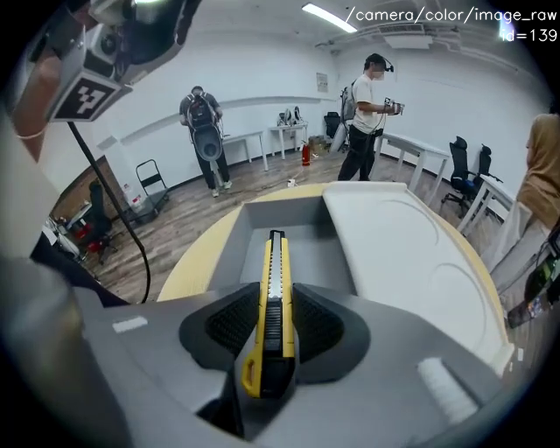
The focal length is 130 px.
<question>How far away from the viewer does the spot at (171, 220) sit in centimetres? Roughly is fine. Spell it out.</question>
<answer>One hundred fifty centimetres</answer>
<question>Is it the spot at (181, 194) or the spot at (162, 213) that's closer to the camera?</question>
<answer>The spot at (162, 213)</answer>
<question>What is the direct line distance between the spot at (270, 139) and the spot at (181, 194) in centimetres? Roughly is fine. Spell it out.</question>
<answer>Two hundred nineteen centimetres</answer>
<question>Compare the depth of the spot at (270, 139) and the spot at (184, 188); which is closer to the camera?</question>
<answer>The spot at (184, 188)</answer>
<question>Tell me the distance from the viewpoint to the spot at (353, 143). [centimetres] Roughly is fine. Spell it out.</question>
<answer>One hundred five centimetres</answer>
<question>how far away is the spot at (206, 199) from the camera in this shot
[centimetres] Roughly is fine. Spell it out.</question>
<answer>One hundred seventy-five centimetres</answer>
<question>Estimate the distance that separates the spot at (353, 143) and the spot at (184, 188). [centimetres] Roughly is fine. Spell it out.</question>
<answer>Two hundred eighty-four centimetres</answer>
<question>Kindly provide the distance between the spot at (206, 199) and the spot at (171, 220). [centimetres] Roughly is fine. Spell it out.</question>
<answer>Fifty-eight centimetres</answer>
